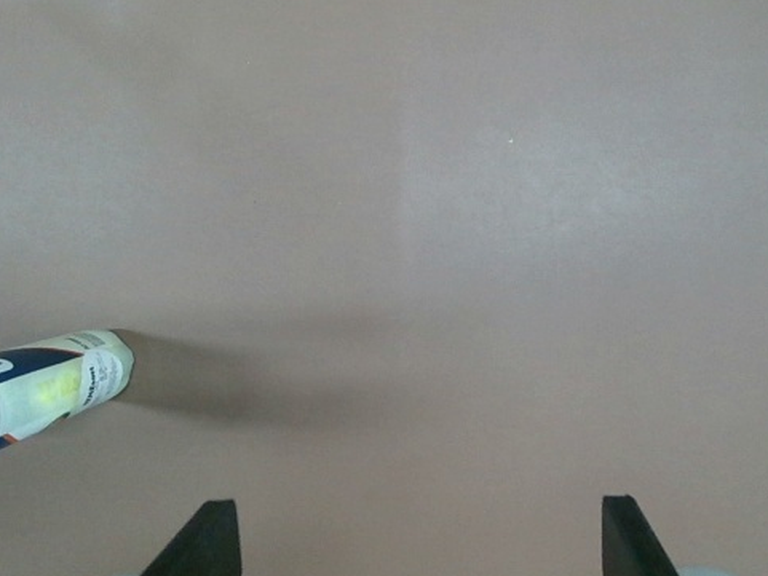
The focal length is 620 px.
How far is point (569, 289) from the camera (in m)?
0.636
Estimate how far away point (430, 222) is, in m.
0.628
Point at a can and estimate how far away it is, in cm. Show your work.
Location: (34, 394)
Edge pixels: (11, 350), (47, 427)
Size in pixels = √((47 − 11)² + (427 − 350)²) = 85 px
Physical size ≈ 6.8 cm
Depth = focal length × physical size ÷ size in pixels = 620 × 6.8 ÷ 85 = 49.6 cm
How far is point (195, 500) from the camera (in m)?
0.643
